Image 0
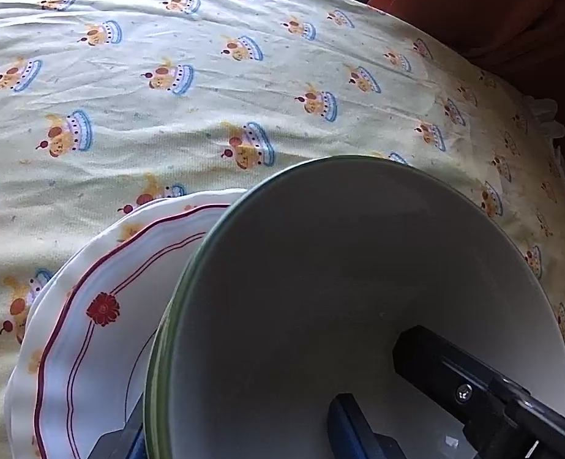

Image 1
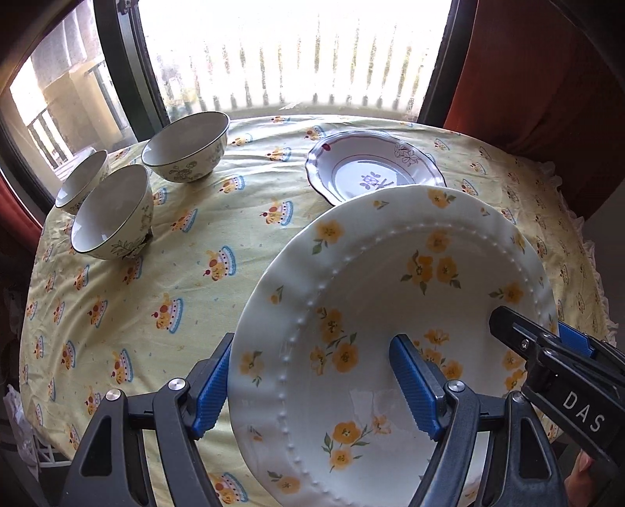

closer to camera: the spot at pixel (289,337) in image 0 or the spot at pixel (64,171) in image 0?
The spot at pixel (289,337) in image 0.
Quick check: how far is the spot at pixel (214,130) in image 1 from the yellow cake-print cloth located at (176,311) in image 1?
9.6 inches.
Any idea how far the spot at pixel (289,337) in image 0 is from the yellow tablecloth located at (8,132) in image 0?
8.6 inches.
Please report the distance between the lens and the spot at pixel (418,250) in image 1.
4.4 inches.
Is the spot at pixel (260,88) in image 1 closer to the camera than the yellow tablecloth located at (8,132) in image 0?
No.
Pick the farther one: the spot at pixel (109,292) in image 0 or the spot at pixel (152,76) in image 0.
The spot at pixel (152,76) in image 0.
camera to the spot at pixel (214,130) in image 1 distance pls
10.7 inches.
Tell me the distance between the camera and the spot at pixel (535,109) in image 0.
20.1 inches.
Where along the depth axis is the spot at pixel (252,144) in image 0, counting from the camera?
9.8 inches.
